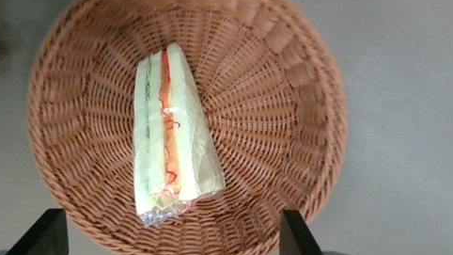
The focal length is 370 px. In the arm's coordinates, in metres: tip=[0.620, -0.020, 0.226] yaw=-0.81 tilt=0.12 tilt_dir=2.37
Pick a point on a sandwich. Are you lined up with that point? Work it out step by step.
Sandwich: at (173, 140)
Where the gripper would land: (214, 115)
Gap right in the picture ≈ -0.025 m
Gap up in the picture ≈ -0.002 m
Picture right, in the arm's axes = (cos(yaw), sin(yaw)) = (cos(-0.81), sin(-0.81)) = (0.689, -0.724)
Picture up, in the arm's axes = (-sin(yaw), cos(yaw)) = (0.724, 0.689)
Move = gap right · picture right + gap up · picture up = -0.025 · (0.689, -0.724) + (-0.002) · (0.724, 0.689) = (-0.019, 0.017) m
Target = tip + move = (0.620, -0.020) + (-0.019, 0.017) = (0.601, -0.003) m
Distance to move = √((-0.019)² + 0.017²) = 0.025 m
Lined up (within 0.02 m)? 0.025 ≥ 0.02, so no
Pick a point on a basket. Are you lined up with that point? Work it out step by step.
Basket: at (277, 55)
Where the gripper would land: (214, 115)
Gap right in the picture ≈ 0.061 m
Gap up in the picture ≈ 0.058 m
Picture right, in the arm's axes = (cos(yaw), sin(yaw)) = (cos(-0.81), sin(-0.81)) = (0.689, -0.724)
Picture up, in the arm's axes = (-sin(yaw), cos(yaw)) = (0.724, 0.689)
Move = gap right · picture right + gap up · picture up = 0.061 · (0.689, -0.724) + 0.058 · (0.724, 0.689) = (0.084, -0.004) m
Target = tip + move = (0.620, -0.020) + (0.084, -0.004) = (0.704, -0.024) m
Distance to move = √(0.084² + (-0.004)²) = 0.084 m
Lined up (within 0.02 m)? 0.084 ≥ 0.02, so no
